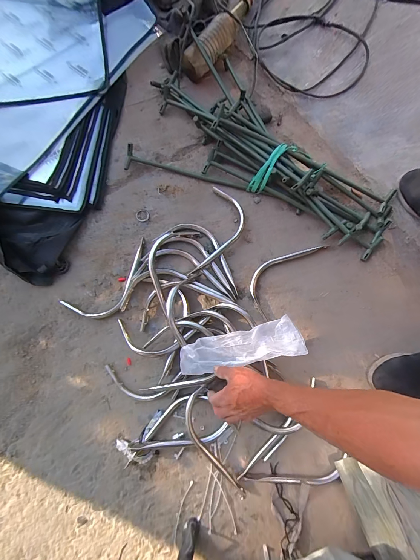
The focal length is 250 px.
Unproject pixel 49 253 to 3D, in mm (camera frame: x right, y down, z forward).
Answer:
(-401, -66, 614)

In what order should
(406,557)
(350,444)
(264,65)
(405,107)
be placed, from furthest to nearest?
(264,65) > (405,107) > (406,557) > (350,444)

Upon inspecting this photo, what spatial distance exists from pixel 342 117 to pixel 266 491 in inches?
37.66

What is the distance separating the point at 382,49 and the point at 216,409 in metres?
1.005

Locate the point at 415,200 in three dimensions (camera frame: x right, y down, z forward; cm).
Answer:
(48.8, -18.8, 58.3)

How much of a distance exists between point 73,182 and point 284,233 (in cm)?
59.9

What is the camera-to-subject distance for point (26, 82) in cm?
74.7

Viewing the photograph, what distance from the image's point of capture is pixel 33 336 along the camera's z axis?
2.021 feet

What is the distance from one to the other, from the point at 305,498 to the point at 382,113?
94.8 cm

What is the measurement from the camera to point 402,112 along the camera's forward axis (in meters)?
0.641

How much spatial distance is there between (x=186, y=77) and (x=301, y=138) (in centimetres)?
40.0

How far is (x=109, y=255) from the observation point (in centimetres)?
65.0

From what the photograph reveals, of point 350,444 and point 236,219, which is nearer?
point 350,444

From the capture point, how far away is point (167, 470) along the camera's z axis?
0.555 metres

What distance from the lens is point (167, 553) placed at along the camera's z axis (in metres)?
0.530

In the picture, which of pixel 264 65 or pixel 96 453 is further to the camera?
pixel 264 65

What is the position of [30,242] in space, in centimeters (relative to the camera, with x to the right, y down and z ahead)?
(-44.8, -9.4, 61.3)

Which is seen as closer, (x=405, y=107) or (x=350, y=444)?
(x=350, y=444)

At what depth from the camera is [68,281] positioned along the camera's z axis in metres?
0.634

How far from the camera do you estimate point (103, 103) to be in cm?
75.0

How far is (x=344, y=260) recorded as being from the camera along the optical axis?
63.8 cm

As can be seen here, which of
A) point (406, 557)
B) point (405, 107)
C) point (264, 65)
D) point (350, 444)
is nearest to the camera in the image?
point (350, 444)

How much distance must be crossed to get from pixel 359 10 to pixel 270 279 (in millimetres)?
795
